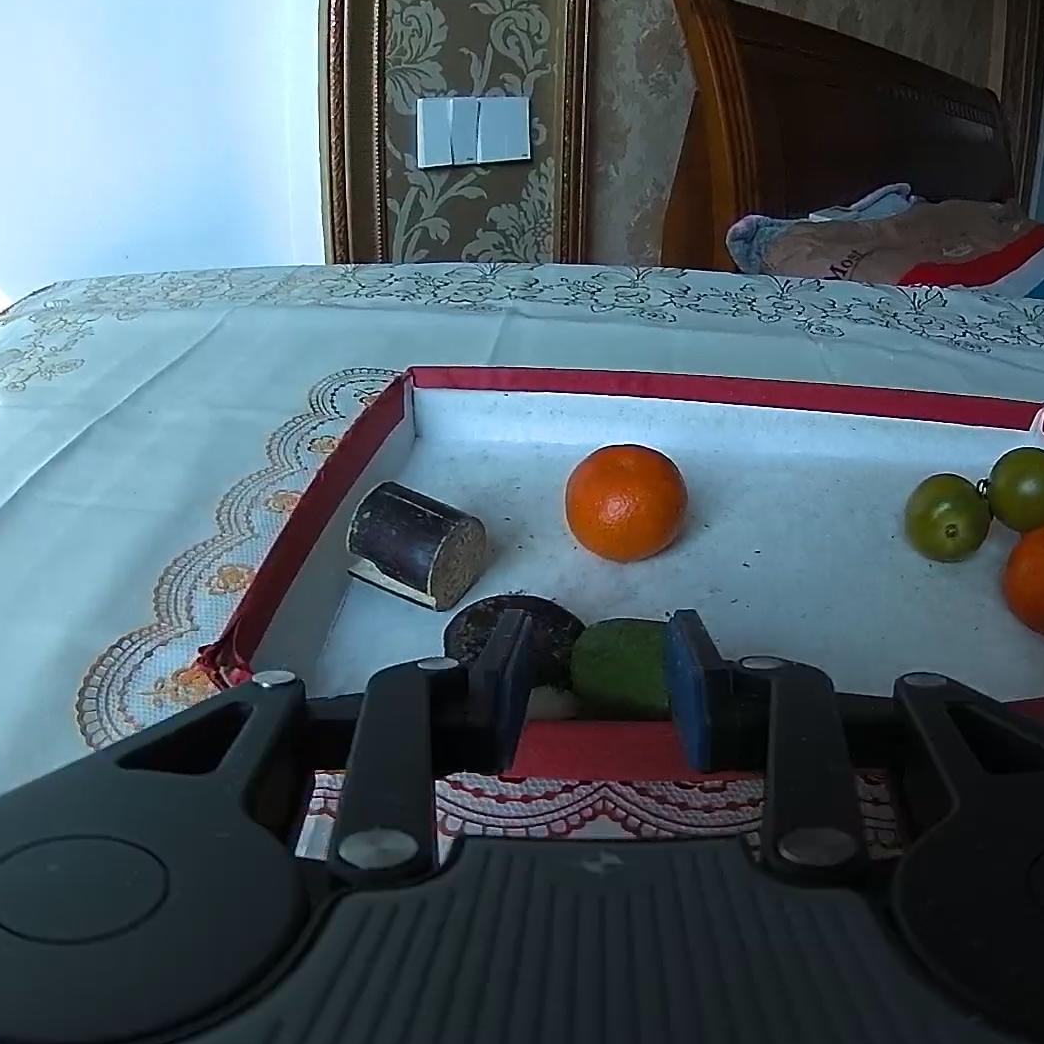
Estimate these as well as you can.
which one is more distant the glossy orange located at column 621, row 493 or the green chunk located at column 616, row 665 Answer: the glossy orange
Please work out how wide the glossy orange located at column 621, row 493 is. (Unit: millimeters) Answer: about 42 millimeters
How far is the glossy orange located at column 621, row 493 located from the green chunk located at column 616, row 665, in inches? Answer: about 3.2 inches
